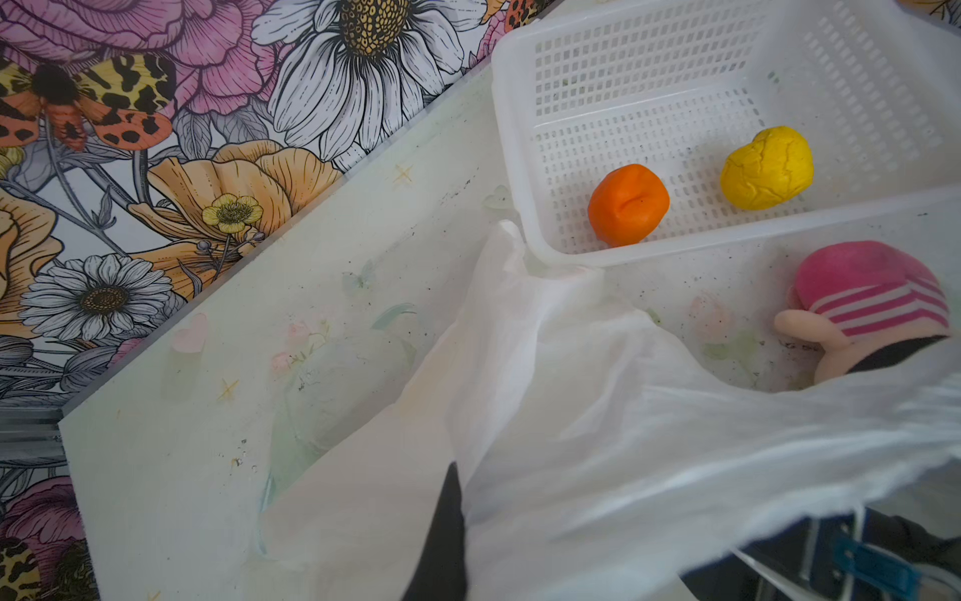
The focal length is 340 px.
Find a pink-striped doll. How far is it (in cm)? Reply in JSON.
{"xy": [869, 297], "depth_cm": 27.0}
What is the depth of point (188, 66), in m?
0.31
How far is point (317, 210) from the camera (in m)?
0.47
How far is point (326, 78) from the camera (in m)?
0.40
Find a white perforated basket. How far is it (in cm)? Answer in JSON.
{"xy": [655, 84], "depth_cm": 41.1}
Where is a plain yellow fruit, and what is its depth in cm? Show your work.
Position in the image: (769, 170)
Opposite edges: (748, 145), (789, 199)
Span in pixels = sqrt((789 - 748)^2 + (199 - 145)^2) = 68 px
Real span ≈ 6.3 cm
Depth = focal length * real span / span in pixels = 340 * 6.3 / 68 = 31.5 cm
